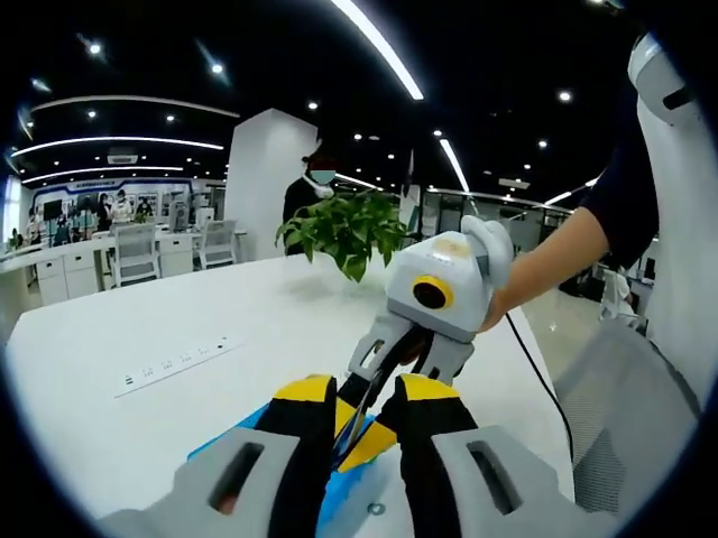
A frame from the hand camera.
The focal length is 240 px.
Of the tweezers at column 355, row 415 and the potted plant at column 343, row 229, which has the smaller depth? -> tweezers
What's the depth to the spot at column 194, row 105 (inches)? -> 89.6
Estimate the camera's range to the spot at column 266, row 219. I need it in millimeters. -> 3016
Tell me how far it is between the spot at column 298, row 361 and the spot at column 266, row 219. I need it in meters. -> 3.039
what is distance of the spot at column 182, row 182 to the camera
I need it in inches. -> 161.4
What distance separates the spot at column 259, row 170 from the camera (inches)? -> 112.1
